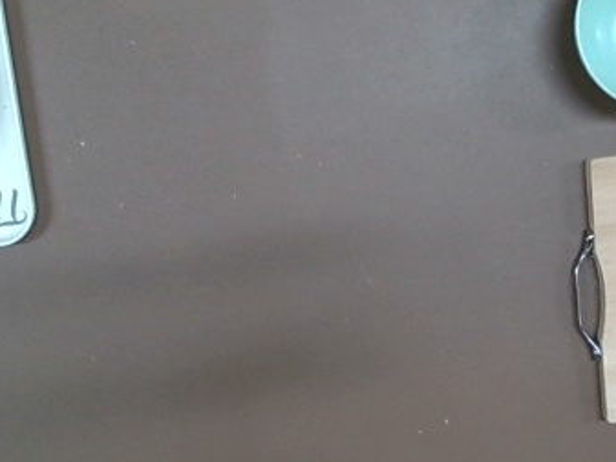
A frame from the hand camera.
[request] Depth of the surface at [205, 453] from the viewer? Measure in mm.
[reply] 647 mm.
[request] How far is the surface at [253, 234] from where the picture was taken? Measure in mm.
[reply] 615 mm.
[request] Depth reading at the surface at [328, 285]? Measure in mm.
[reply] 615 mm.
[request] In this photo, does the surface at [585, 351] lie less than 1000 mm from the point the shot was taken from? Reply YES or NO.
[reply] YES.
